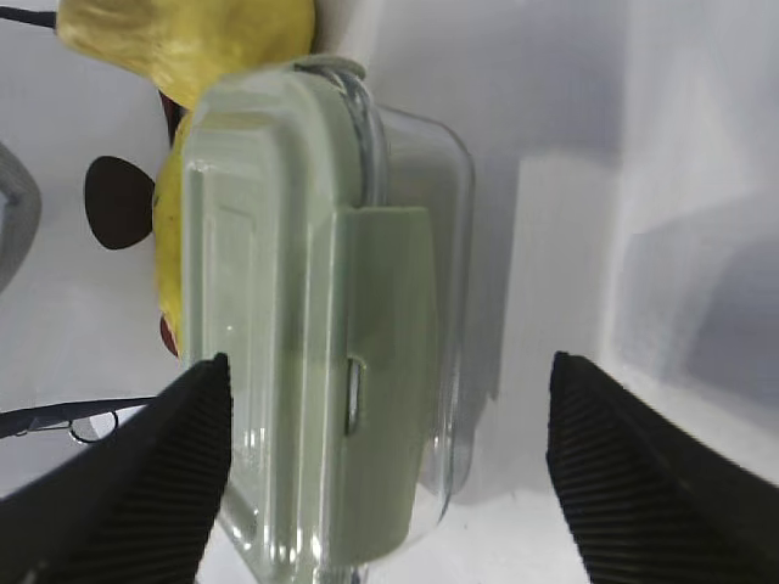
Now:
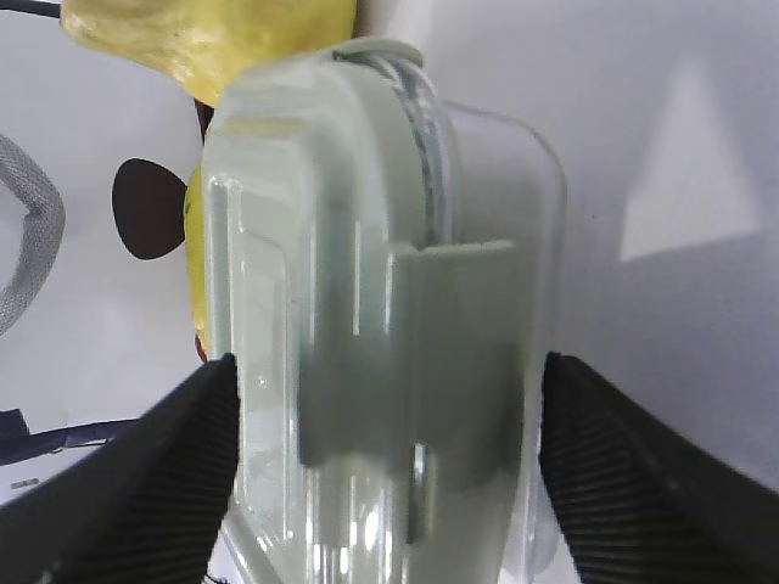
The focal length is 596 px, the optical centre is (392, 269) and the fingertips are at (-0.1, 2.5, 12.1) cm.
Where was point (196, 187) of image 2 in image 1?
[167, 179]
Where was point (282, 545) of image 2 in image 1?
[244, 455]
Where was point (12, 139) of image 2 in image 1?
out of view
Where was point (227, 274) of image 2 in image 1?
[201, 241]
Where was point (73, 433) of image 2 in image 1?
[38, 414]
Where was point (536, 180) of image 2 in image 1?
[451, 169]
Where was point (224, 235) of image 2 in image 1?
[200, 210]
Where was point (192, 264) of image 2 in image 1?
[160, 252]
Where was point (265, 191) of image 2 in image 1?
[237, 172]
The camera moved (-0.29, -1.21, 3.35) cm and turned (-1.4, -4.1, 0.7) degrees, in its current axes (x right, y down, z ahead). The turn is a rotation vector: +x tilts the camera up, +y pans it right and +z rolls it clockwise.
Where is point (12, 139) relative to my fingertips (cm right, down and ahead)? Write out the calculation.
Match in image 1: out of view, so can't triangulate
Depth ≈ 27.6 cm
Right of the camera ≈ -17.4 cm
Down from the camera ≈ -6.0 cm
From the fingertips = (right, down, depth) − fingertips = (-17.4, -6.0, 27.6) − (-0.1, 2.5, 12.1) = (-17.3, -8.5, 15.5) cm
Would closing now pinch that exact spot? no
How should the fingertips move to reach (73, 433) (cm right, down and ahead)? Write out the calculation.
Match in image 1: (38, 414)
Lens distortion: small
With the camera's turn undone = (38, 414) rotated by (1.4, 4.1, -0.7) degrees = (97, 397)
Shift in y = 397 − 433 = -36 px
Pixels from centre = 397 − 269 = 128 px
Depth = (focal length × move down − pixels from centre × move ahead) / shift = (596 × (-1.21) − 128 × 3.35) / (-36) = (-721.16 − 428.8) / (-36) = -1149.96 / (-36) = 31.9 cm
Right of the camera ≈ -16.9 cm
Down from the camera ≈ 8.7 cm
From the fingertips = (right, down, depth) − fingertips = (-16.9, 8.7, 31.9) − (-0.1, 2.5, 12.1) = (-16.8, 6.2, 19.8) cm
Would closing now pinch that exact spot? no
